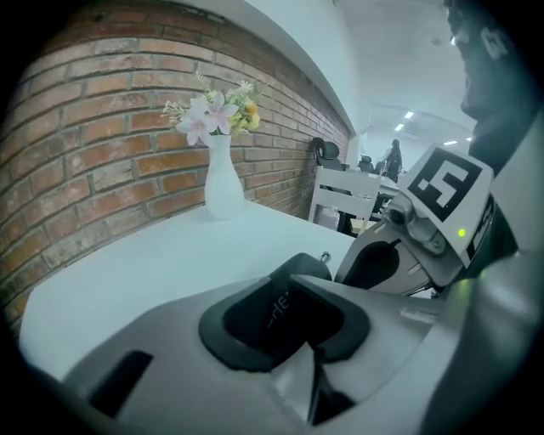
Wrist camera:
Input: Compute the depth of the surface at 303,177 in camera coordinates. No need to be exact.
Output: 95 cm
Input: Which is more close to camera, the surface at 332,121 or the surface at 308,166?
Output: The surface at 308,166
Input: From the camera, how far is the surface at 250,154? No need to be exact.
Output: 50 cm
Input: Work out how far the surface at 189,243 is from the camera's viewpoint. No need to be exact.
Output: 23 cm
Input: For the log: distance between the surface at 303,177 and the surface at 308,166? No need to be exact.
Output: 11 cm
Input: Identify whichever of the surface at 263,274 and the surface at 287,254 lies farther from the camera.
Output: The surface at 287,254
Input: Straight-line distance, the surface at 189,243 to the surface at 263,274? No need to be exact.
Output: 17 cm
